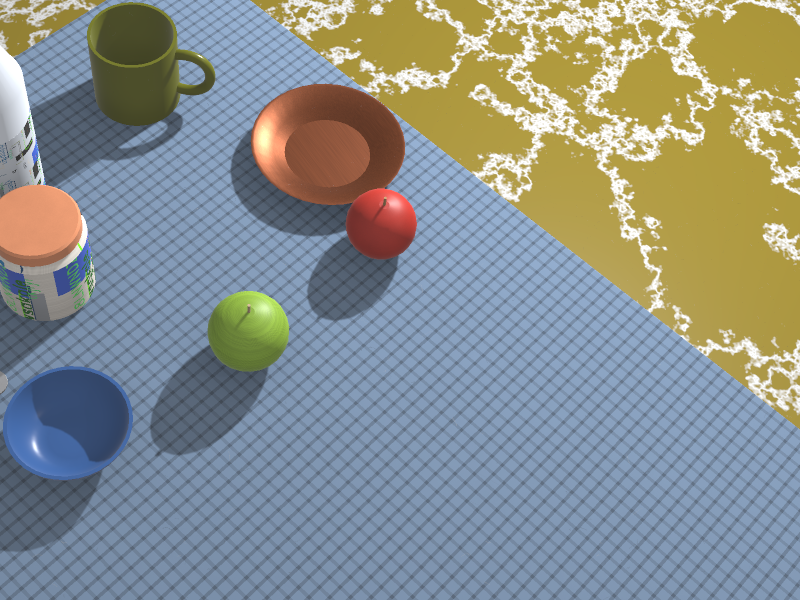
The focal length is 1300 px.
Q1. what is the distance from camera to the spot at pixel (x=324, y=52) minus the distance to the plate @ (x=327, y=143)
Measure in meters.
A1. 1.04 m

Q2. How far from the jar @ (x=44, y=253) is the mug @ (x=137, y=45)? Measure in meters.
A2. 0.31 m

Q3. Given 0.5 m, is the jar @ (x=44, y=253) nearer the camera than that?
A3. no

Q4. which is nearer, the bowl @ (x=67, y=423) or the mug @ (x=137, y=45)
A4. the bowl

Q5. please estimate depth for the spot at pixel (x=568, y=158)
Measure in meters.
A5. 2.22 m

Q6. Could you work out the distance between the plate @ (x=327, y=143) and the spot at pixel (x=81, y=2)? Measure in meters.
A6. 1.22 m

